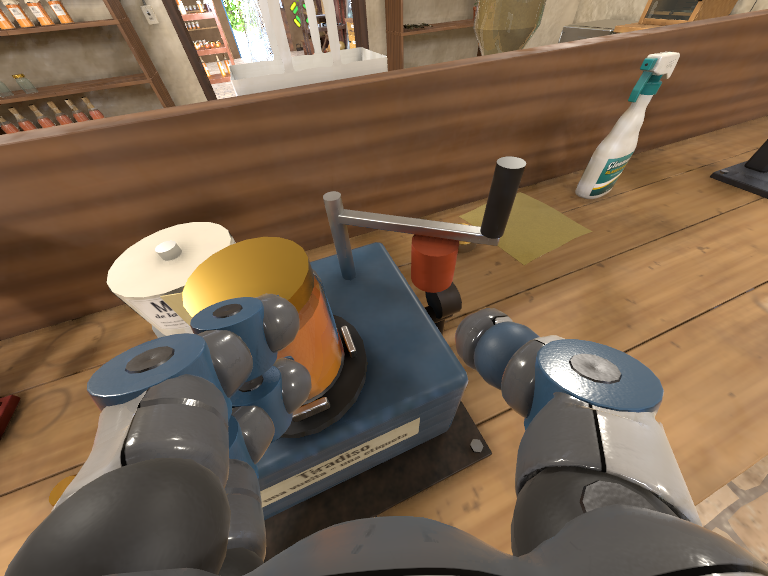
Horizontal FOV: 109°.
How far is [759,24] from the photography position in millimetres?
654

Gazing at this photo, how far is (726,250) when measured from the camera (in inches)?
20.83

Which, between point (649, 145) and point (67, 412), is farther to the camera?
point (649, 145)

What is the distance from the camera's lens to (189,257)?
0.774 feet

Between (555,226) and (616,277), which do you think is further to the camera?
(555,226)

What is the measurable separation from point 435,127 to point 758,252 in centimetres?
65.3

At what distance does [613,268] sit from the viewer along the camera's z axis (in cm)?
51.5

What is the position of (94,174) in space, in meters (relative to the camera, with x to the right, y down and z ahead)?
(-0.402, -0.158, 0.384)

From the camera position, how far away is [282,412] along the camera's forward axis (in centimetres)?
10.4

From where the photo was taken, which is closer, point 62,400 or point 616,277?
point 62,400

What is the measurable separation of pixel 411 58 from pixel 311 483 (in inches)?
147.24

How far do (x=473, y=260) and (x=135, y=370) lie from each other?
548 mm

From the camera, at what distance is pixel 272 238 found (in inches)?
6.89

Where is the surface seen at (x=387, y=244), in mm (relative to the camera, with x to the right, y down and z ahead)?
(8, -95, 602)

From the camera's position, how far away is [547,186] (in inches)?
28.41

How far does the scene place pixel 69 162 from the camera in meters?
0.366

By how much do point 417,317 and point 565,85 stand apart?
635 mm

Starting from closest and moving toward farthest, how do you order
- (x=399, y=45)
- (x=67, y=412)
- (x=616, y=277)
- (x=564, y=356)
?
1. (x=564, y=356)
2. (x=67, y=412)
3. (x=616, y=277)
4. (x=399, y=45)

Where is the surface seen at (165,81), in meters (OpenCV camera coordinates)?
(-1.862, -1.760, 2.352)

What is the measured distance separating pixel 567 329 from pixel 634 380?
0.435 m

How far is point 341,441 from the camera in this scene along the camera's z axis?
0.690ft

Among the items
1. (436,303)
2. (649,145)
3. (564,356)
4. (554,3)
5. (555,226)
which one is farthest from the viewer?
(554,3)

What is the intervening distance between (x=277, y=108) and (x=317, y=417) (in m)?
0.433
